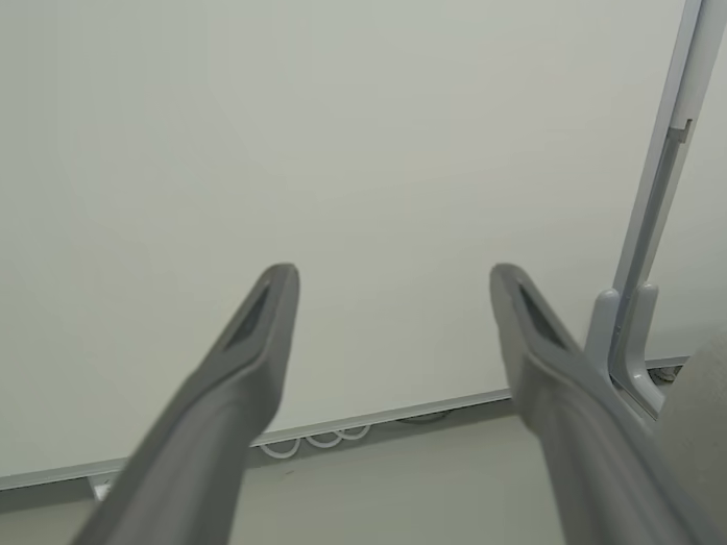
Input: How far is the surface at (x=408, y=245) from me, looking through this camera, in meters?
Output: 0.638 meters
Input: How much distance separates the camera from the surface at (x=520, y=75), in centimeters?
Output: 57.2 centimeters
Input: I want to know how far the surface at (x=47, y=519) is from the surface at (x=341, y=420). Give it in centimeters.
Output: 38.9 centimeters
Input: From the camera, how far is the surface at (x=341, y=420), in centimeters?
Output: 74.0 centimeters
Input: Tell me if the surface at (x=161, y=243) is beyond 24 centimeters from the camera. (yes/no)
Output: yes
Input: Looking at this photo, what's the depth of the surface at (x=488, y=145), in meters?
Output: 0.602 meters
